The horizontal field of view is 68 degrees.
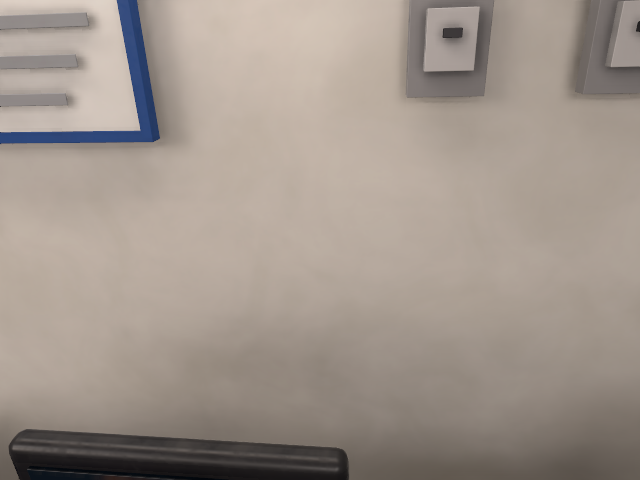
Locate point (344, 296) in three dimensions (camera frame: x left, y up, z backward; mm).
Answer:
(-76, -176, -1475)

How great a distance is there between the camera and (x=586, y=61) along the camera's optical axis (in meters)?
1.072

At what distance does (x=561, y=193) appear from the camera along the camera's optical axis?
1.275 m

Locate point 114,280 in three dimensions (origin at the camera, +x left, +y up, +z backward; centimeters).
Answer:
(67.0, -13.2, -154.0)

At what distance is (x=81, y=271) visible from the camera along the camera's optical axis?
1.539m

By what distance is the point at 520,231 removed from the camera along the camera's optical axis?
1331 mm

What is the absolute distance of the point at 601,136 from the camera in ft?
3.957

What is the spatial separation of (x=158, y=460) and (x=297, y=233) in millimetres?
782

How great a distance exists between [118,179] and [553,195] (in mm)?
1233

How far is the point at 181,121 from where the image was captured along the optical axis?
1303mm

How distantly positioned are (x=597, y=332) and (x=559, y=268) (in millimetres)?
260

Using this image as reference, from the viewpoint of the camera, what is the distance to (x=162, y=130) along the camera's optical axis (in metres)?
1.319

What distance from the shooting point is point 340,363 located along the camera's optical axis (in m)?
1.582

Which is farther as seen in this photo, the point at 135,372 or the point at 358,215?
the point at 135,372

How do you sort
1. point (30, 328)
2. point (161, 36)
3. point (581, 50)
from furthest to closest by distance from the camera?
point (30, 328), point (161, 36), point (581, 50)

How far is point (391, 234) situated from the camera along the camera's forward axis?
4.509 ft

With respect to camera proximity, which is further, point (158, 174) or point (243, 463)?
point (158, 174)

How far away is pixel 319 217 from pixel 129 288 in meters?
0.683

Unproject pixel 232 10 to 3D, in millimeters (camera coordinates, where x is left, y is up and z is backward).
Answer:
(218, 571, -1175)

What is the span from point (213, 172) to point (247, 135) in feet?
0.497

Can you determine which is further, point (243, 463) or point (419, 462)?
point (419, 462)

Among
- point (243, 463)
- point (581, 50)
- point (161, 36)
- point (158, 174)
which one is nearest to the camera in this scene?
point (243, 463)

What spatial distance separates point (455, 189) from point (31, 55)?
3.721 ft
